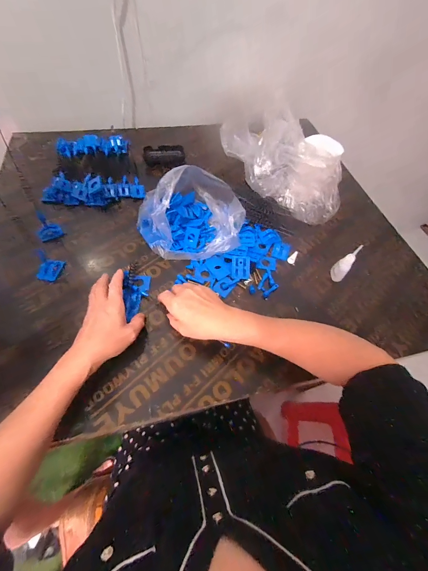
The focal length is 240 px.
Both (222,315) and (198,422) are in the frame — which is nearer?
(222,315)

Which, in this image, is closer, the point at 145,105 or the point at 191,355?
the point at 191,355

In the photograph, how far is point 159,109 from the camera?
0.759 metres

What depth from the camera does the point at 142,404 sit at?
1.196 feet

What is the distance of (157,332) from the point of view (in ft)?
1.394

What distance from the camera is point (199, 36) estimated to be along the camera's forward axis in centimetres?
62.8

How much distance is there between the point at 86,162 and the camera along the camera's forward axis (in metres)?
0.630

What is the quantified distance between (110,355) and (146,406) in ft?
0.312

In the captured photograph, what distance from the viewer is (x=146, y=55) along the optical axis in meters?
0.655

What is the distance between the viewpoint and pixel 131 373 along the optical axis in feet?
1.261

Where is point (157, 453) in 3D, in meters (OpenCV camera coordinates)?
(-0.118, 0.348, 0.506)

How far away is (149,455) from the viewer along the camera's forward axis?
0.501 m

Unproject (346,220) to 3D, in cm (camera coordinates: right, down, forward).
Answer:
(32.1, -15.7, 59.0)

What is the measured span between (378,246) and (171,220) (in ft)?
1.485

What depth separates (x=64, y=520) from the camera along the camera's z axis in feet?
1.811

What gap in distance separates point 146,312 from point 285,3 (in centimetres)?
74.9

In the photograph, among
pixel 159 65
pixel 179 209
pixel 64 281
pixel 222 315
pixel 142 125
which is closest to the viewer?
pixel 222 315

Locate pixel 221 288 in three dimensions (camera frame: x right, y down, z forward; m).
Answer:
(0.015, 0.006, 0.474)

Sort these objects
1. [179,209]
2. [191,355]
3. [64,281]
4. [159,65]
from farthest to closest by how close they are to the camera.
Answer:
[159,65] > [179,209] > [64,281] > [191,355]

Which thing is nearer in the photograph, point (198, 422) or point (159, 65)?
point (198, 422)

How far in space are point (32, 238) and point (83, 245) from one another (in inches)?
5.50

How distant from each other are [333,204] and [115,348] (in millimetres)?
526

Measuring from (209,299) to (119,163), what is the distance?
516mm
